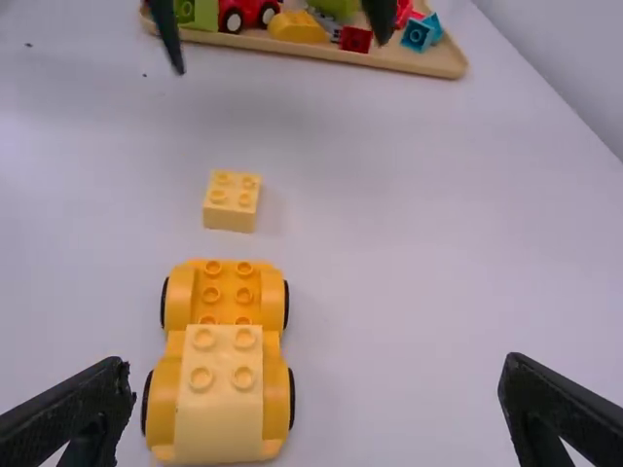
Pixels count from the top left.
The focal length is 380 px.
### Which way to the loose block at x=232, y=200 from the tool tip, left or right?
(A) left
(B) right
A

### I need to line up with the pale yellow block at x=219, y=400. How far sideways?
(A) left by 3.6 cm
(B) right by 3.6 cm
A

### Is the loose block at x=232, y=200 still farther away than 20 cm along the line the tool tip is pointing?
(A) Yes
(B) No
B

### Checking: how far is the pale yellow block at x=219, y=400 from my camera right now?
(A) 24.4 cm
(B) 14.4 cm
B

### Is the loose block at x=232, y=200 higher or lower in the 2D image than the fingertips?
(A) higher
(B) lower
A

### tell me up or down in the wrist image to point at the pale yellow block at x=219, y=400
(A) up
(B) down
B

